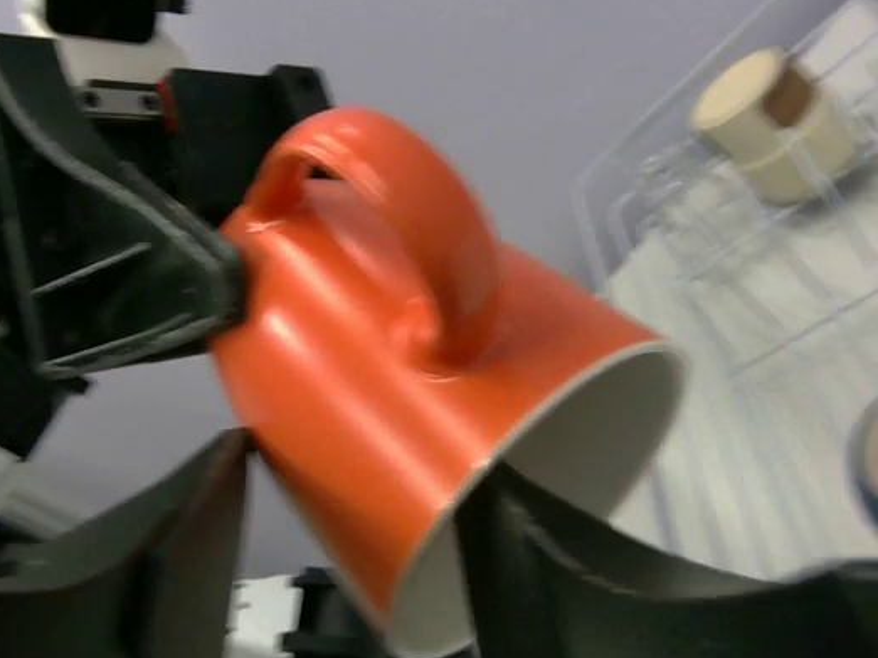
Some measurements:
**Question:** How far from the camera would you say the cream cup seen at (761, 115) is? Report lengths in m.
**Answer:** about 0.409 m

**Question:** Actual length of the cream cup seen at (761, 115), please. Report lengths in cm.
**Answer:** about 10.1 cm

